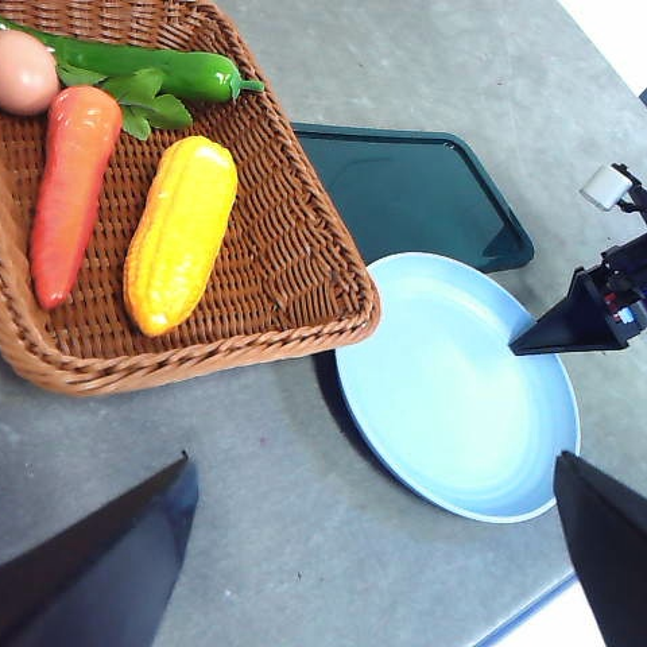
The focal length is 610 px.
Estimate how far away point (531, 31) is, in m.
0.946
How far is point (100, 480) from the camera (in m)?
0.294
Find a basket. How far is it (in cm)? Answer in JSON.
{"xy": [294, 255], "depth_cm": 39.0}
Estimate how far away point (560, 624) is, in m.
0.381
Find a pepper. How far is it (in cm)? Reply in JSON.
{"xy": [163, 65], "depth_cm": 39.8}
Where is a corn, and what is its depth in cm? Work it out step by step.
Location: (178, 233)
Opposite edges: (139, 223), (218, 251)
Apparent size = √((218 − 139)² + (251 − 223)²) = 84 px
True size ≈ 4.4 cm
Distance = focal length × true size ÷ apparent size = 610 × 4.4 ÷ 84 = 32.0 cm
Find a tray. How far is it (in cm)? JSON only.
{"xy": [409, 188], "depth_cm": 55.1}
